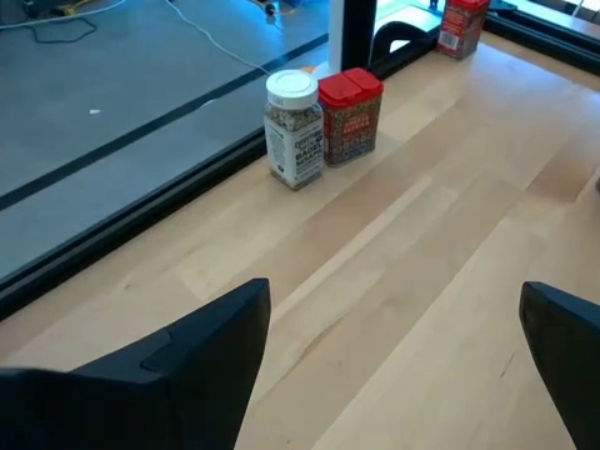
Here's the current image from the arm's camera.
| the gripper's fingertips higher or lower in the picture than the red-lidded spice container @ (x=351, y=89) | lower |
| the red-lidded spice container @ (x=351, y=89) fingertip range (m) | 0.32 |
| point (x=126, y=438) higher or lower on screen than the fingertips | lower |
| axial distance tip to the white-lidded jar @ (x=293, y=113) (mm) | 269 |
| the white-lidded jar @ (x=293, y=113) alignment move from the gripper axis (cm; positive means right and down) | (-6, -3) |
